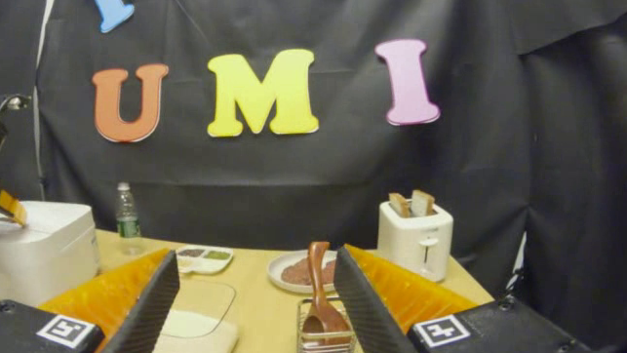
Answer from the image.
> Measured from the camera, is point (254, 79) farther than point (101, 286)?
yes
> distance from camera to point (445, 96)? Round it.
~91 centimeters
> Using depth, how far is point (334, 193) from point (346, 52)? Round it.
~50 centimeters
> Camera-to-point (346, 52) range? Round it.
~92 centimeters
> Compute the depth of point (334, 193) in camera coordinates. Round it.
~95 centimeters
> Along the viewing direction, how far away is point (27, 135)? Round it.
~84 centimeters
> need distance point (97, 38) to point (254, 79)
Round it.
~69 centimeters
> Estimate depth: point (97, 38). Round it.
~89 centimeters
